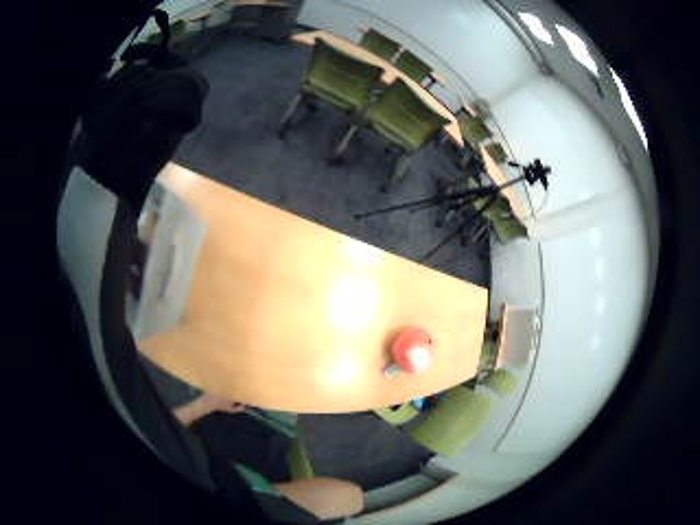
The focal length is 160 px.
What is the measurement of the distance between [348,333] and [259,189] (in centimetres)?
121.2

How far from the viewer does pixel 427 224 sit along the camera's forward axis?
178.2cm

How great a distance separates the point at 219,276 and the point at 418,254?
5.353ft

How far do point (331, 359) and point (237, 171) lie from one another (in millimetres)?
1425

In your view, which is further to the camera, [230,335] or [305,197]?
[305,197]

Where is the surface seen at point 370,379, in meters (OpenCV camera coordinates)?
(0.043, 0.351, 0.383)

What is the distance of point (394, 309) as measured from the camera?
1.497ft

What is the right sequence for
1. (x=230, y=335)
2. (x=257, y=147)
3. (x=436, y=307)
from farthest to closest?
(x=257, y=147) → (x=436, y=307) → (x=230, y=335)

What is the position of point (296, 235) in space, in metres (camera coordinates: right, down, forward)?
(-0.138, -0.041, 0.374)

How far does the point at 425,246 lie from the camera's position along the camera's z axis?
66.29 inches

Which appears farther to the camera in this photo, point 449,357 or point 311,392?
point 449,357

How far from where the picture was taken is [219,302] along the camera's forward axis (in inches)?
10.49

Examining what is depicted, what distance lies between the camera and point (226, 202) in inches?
12.07

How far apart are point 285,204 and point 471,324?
136.9 cm

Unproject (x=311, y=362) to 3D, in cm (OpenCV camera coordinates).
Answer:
(-10.1, 25.4, 33.2)

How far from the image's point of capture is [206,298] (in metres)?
0.254

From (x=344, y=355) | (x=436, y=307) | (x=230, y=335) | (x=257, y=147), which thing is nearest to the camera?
(x=230, y=335)

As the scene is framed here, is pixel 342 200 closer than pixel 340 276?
No

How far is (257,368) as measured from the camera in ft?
0.898

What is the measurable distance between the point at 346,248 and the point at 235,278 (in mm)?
272

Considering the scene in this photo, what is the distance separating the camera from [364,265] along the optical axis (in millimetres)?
440

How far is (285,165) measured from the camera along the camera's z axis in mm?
1225

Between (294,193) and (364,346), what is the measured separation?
46.51 inches
